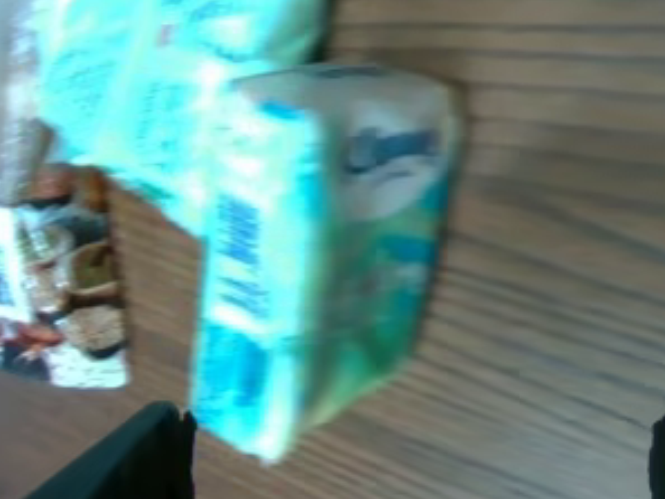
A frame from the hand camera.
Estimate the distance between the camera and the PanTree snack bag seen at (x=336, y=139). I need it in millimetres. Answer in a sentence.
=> The picture puts the PanTree snack bag seen at (x=336, y=139) at a depth of 126 mm.
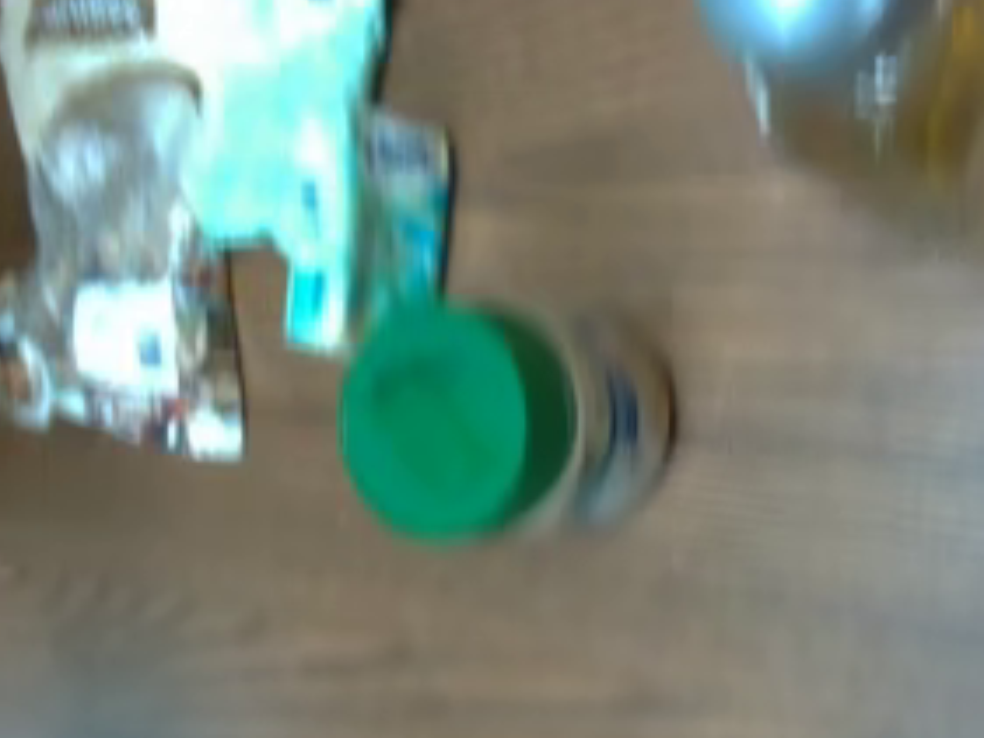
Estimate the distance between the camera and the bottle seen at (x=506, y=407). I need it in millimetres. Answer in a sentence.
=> The picture puts the bottle seen at (x=506, y=407) at a depth of 291 mm.
